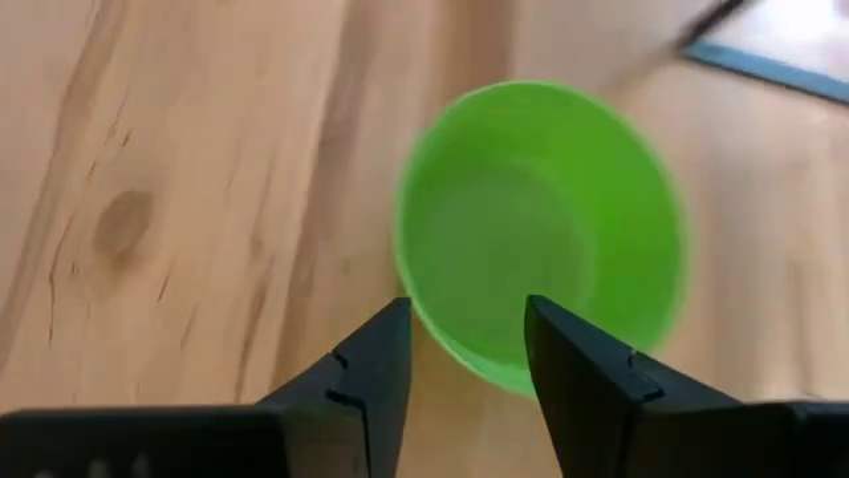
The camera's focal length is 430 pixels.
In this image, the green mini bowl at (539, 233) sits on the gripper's right.
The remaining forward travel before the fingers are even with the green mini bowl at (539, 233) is 9.8cm.
